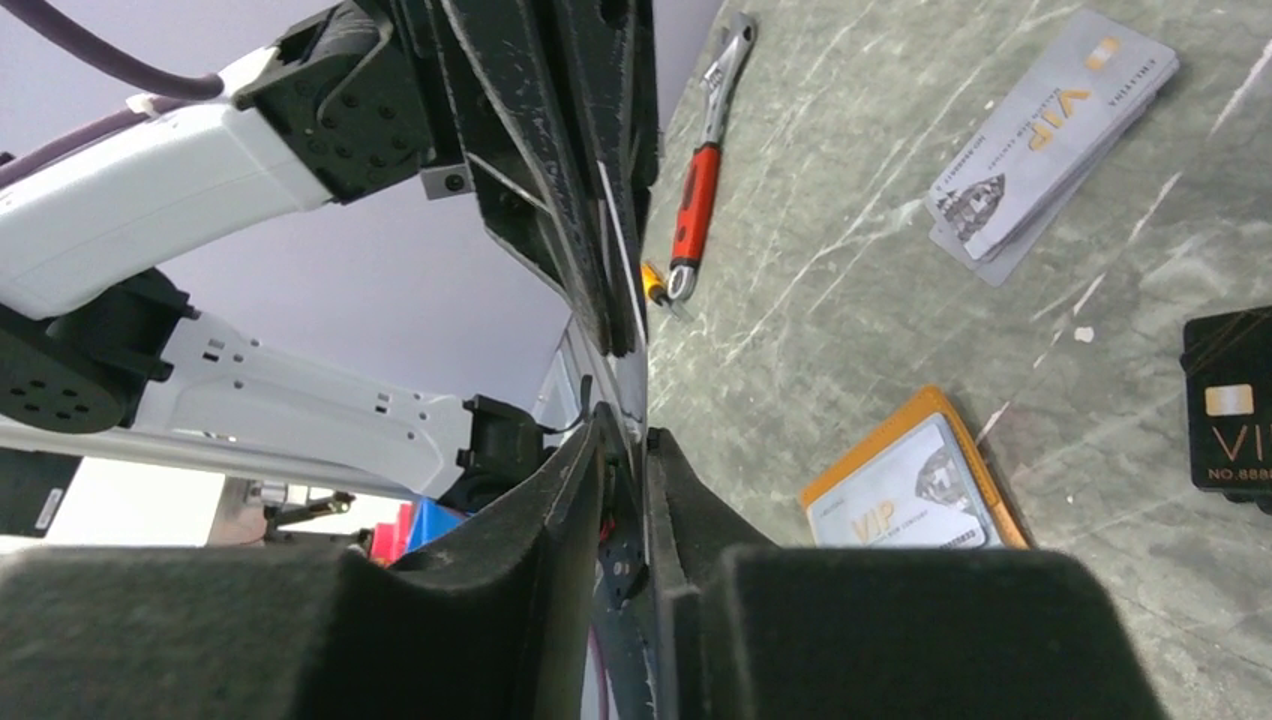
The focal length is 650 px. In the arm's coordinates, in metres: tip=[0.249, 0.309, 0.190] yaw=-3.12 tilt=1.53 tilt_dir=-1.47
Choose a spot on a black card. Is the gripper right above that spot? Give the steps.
Black card: pixel (1226, 360)
Going straight down, the gripper lands at: (1094, 555)
Gap right in the picture ≈ 0.061 m
Gap up in the picture ≈ 0.041 m
Picture right, in the arm's axes = (cos(yaw), sin(yaw)) = (cos(-3.12), sin(-3.12)) = (-1.000, -0.022)
Picture up, in the arm's axes = (-sin(yaw), cos(yaw)) = (0.022, -1.000)
Move = gap right · picture right + gap up · picture up = 0.061 · (-1.000, -0.022) + 0.041 · (0.022, -1.000) = (-0.060, -0.042) m
Target = tip + move = (0.249, 0.309) + (-0.060, -0.042) = (0.189, 0.267) m
Length of the move = √((-0.060)² + (-0.042)²) = 0.073 m
Lined up (within 0.02 m)? 0.073 ≥ 0.02, so no
